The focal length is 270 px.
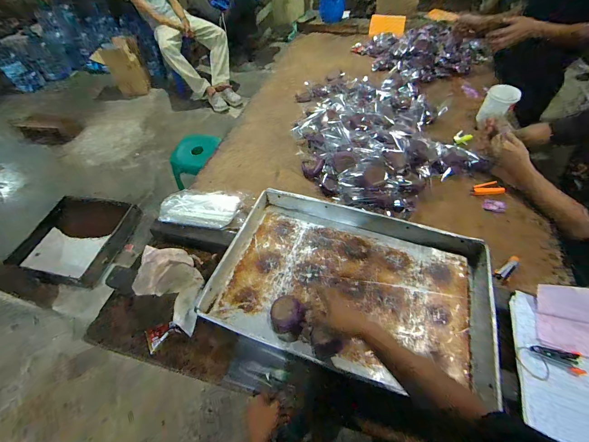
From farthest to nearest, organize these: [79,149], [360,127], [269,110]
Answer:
1. [79,149]
2. [269,110]
3. [360,127]

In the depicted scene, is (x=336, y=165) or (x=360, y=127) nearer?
(x=336, y=165)

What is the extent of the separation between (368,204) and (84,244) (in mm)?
1643

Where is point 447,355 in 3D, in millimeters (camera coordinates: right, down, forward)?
(335, 293, 597)

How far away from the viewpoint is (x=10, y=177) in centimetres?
201.4

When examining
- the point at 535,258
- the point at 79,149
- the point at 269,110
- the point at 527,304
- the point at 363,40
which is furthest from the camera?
the point at 79,149

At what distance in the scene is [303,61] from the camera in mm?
1594

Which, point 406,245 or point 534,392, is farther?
point 406,245

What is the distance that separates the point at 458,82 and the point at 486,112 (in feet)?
1.014

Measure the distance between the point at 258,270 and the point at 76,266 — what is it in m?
1.305

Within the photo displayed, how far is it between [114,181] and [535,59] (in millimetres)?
2613

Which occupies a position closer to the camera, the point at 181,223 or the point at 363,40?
the point at 181,223

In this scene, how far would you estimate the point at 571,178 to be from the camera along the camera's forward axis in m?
1.063

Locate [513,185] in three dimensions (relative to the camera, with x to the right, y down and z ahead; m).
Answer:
(0.742, -0.119, 0.924)

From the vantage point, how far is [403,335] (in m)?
0.625

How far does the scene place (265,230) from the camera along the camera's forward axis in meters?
0.802

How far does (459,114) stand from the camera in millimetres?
1196

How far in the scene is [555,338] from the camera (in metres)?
0.603

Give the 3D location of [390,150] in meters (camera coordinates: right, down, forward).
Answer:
(0.338, -0.249, 0.958)

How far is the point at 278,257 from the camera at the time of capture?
752mm

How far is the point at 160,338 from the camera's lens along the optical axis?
2.130 ft

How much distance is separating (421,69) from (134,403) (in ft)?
6.810

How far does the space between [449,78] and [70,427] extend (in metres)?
2.327
